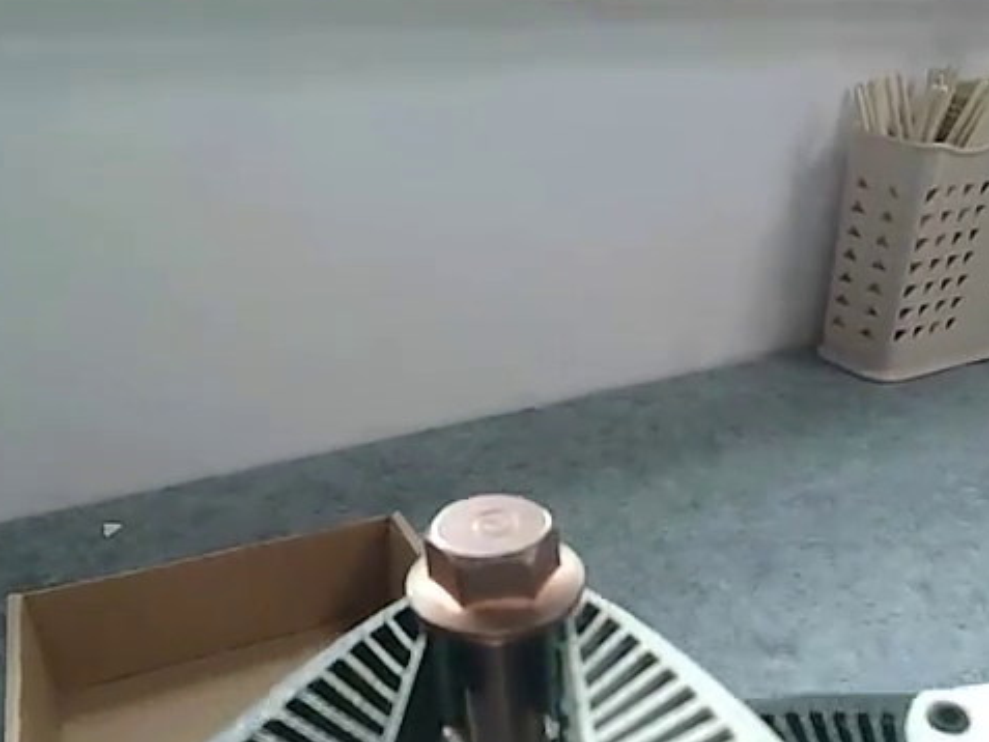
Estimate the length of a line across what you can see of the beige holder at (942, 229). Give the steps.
Real size: about 15.0 cm
Opposite edges: (926, 373), (959, 149)
Size in pixels = sqrt((959 - 926)^2 + (373 - 149)^2) = 226 px
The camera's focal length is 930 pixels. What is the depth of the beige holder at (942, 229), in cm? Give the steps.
Depth = focal length * real size / size in pixels = 930 * 15.0 / 226 = 61.7 cm
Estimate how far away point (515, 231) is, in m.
0.530
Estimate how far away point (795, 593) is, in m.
0.425
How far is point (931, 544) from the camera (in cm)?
46.5
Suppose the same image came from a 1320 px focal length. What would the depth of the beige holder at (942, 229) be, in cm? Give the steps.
Depth = focal length * real size / size in pixels = 1320 * 15.0 / 226 = 87.6 cm
